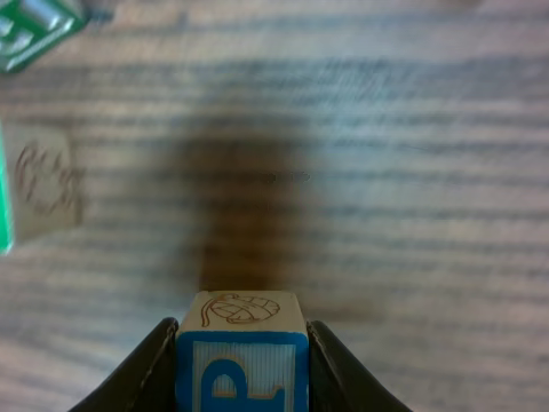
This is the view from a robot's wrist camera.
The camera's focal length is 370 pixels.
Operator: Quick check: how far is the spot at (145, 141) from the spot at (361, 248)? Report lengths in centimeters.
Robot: Roughly 7 cm
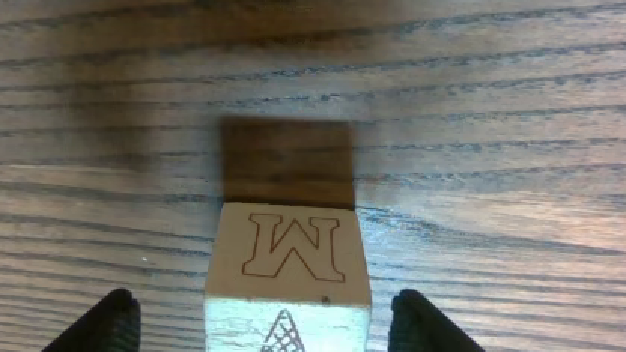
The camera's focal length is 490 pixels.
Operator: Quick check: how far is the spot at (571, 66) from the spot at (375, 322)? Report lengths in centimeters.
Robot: Roughly 8 cm
